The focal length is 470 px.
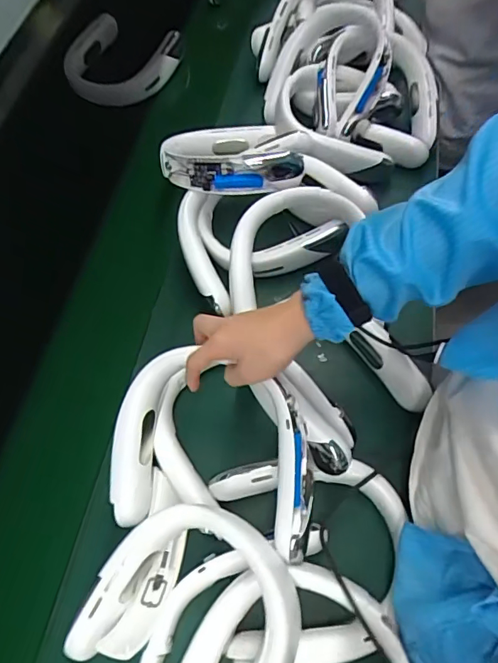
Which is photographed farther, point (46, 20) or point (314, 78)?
point (46, 20)

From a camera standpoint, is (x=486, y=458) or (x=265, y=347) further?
(x=265, y=347)

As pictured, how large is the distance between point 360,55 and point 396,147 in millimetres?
211

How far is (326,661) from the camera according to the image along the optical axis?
431 millimetres

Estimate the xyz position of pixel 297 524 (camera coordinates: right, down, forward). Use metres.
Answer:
(0.046, 0.182, 0.438)

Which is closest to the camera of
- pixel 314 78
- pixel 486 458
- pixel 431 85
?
pixel 486 458

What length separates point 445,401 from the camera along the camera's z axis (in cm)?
40.3

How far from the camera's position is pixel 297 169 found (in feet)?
2.116

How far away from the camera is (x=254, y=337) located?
418 millimetres

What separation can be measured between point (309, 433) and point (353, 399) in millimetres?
140

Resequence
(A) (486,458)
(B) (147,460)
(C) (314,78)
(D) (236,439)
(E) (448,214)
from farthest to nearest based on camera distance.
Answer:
(C) (314,78) → (D) (236,439) → (B) (147,460) → (E) (448,214) → (A) (486,458)

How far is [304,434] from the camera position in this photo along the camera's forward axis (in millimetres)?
452

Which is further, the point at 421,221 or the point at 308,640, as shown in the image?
the point at 308,640

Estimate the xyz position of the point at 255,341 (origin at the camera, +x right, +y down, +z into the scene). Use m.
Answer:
(0.006, 0.009, 0.414)

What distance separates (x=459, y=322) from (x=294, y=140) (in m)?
0.348

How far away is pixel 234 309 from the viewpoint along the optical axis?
2.072 ft

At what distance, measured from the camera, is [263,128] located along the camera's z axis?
0.761 metres

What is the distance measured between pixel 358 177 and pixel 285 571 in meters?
0.598

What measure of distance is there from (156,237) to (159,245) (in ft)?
0.076

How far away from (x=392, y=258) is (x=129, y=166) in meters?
0.774

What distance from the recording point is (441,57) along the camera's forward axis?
81.9cm

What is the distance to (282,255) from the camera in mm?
650

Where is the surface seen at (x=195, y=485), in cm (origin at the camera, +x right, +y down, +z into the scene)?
(-5.9, 17.0, 51.2)
